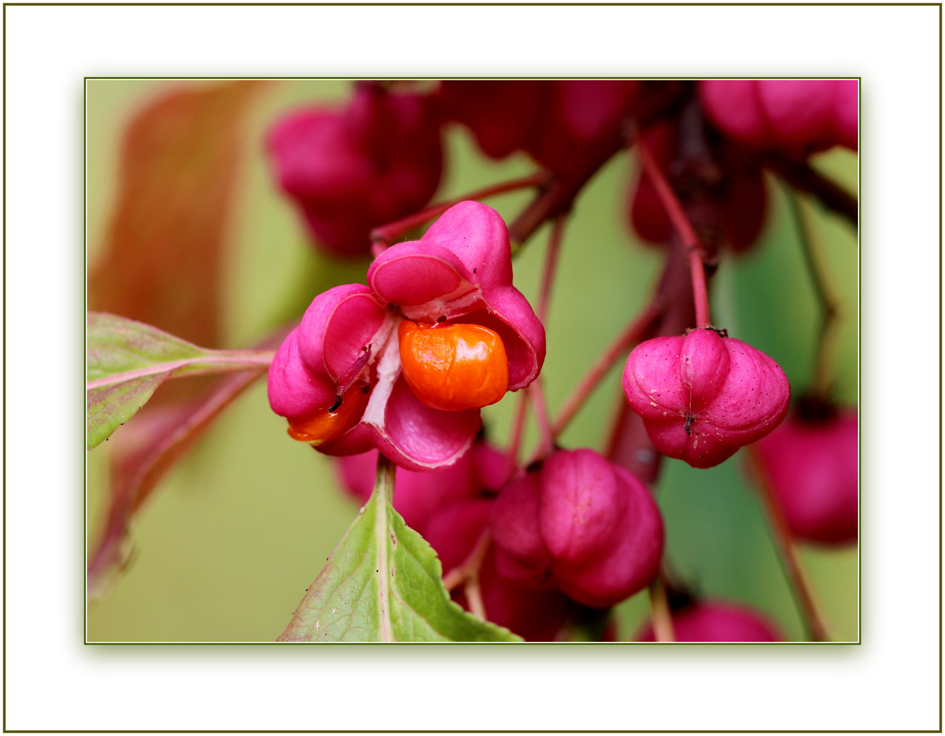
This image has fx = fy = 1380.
Not the length, the width: how wide is the four-lobed fruit capsule located at x=705, y=394, in cm?
Answer: 1.2
How wide do my fingers need to spread to hold the pink seed capsule located at x=579, y=529, in cm?
Answer: 1.4
Taking depth into account, what's the distance between the pink seed capsule located at x=579, y=529 and the four-lobed fruit capsule located at x=705, y=394, in cm?
Answer: 1.5
Estimate the camera's range to the four-lobed fruit capsule located at x=705, y=394. [cm]
Answer: 10.2
Where along the depth axis is the pink seed capsule located at x=579, y=529, counting from the camera, in cm?
Answer: 10.8
What's the camera's distance to the orange seed located at x=453, y=364, in cm?
Answer: 9.9
